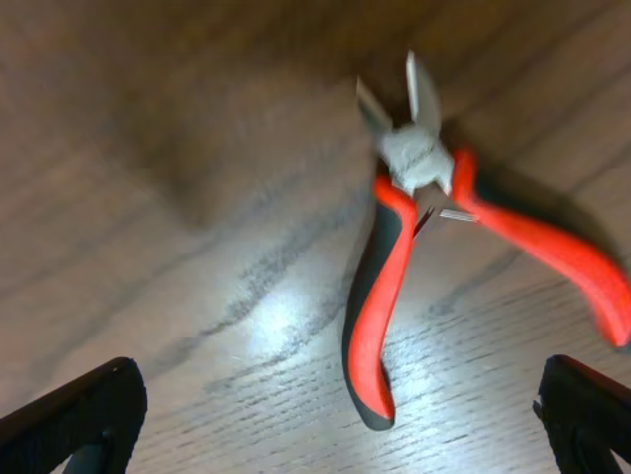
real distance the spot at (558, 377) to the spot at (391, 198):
5.4 centimetres.
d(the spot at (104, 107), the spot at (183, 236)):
3.9 centimetres.
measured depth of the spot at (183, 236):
12.5 centimetres.
